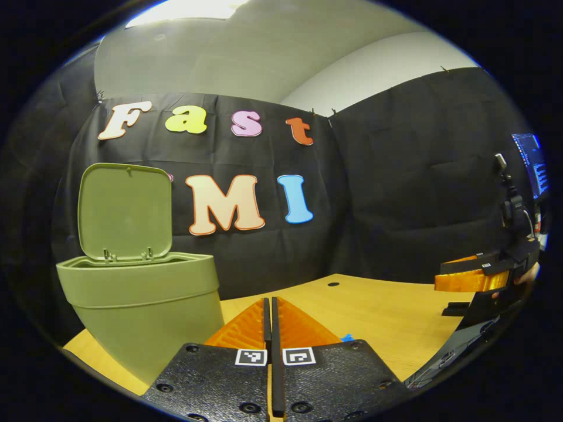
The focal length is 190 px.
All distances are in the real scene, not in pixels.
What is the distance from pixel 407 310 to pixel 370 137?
42.31 inches

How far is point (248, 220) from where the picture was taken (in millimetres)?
806

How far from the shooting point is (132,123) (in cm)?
61.2

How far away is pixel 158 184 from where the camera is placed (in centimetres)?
28.6

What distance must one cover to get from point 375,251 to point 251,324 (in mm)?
1025

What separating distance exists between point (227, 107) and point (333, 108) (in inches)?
37.87

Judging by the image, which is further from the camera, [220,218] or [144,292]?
[220,218]

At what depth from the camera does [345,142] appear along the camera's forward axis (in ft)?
3.702

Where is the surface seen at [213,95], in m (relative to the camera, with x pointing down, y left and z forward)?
(-0.841, 0.417, 0.914)

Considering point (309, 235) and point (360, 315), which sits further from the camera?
point (309, 235)

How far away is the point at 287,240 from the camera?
34.01 inches

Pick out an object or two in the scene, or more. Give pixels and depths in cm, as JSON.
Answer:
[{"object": "paper", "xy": [346, 337], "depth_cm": 30.8}, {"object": "table", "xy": [393, 310], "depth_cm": 37.6}, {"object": "bin", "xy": [141, 299], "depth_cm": 11.7}]

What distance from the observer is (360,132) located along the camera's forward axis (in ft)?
3.434

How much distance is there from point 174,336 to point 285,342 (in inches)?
5.76

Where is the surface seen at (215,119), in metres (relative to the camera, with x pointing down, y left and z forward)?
(-0.580, 0.358, 0.873)

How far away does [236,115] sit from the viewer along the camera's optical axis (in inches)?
37.25

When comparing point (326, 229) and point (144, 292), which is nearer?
point (144, 292)

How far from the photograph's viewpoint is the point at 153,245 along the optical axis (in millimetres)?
267
